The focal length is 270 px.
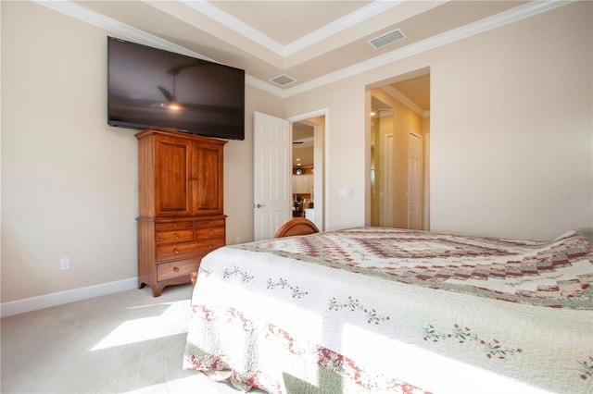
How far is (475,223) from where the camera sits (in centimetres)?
277

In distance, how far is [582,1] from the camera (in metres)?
2.29

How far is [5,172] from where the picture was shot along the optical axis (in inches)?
89.3

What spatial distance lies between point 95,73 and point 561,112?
449 centimetres

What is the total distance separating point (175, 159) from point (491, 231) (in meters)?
3.39

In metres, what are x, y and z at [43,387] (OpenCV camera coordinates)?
(-1.33, 1.00, 1.39)

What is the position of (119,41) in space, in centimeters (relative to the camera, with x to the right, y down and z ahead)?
(-181, -159, 271)

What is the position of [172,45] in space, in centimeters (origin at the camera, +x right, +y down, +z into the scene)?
(-150, -183, 321)

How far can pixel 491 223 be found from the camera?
268cm

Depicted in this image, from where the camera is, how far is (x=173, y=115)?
121 inches

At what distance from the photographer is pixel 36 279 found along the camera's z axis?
7.91 feet

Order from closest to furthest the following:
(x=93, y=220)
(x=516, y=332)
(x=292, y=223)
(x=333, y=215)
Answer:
(x=516, y=332) < (x=292, y=223) < (x=93, y=220) < (x=333, y=215)

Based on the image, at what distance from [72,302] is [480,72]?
15.4 feet

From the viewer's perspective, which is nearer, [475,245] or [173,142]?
[475,245]

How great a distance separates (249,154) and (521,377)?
13.1ft

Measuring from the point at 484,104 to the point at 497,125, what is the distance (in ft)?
0.86

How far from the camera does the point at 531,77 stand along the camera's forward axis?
8.20 feet

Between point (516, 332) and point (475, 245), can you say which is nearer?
point (516, 332)

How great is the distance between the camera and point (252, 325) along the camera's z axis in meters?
1.21

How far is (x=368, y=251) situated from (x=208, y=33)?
295cm

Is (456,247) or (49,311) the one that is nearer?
(456,247)

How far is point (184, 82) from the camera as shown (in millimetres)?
3148

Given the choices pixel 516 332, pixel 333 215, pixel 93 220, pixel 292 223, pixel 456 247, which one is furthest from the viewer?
pixel 333 215
